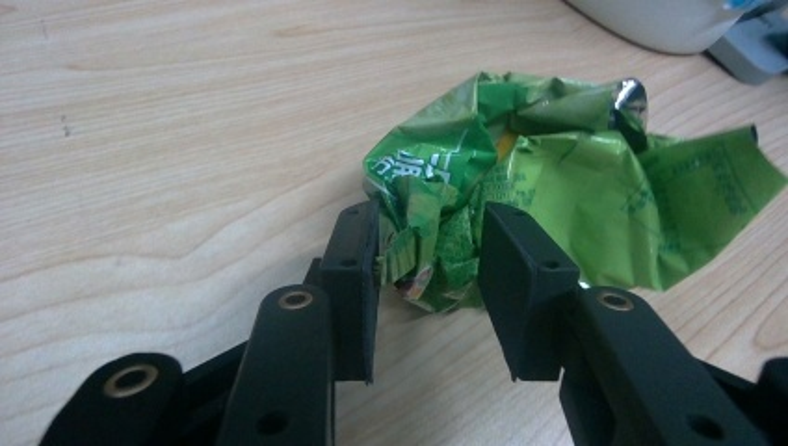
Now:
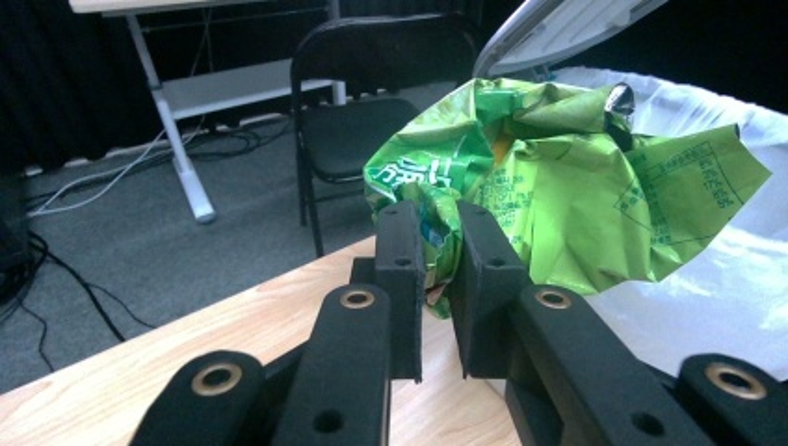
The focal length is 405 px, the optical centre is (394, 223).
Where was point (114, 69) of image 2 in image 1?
out of view
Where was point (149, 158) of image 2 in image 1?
out of view
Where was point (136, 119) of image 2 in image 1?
out of view
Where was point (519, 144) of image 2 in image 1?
moved
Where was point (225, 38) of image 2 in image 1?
out of view
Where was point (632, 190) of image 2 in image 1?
moved
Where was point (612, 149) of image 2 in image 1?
moved
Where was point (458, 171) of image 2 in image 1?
moved
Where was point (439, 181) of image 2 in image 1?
moved
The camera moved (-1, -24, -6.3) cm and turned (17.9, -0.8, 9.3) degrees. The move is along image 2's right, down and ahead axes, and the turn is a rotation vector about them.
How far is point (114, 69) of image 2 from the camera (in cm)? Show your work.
Match in image 1: out of view, so can't triangulate
Depth by eye ≈ 160.8 cm
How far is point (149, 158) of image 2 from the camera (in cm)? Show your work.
Match in image 1: out of view, so can't triangulate
Depth by eye ≈ 180.3 cm
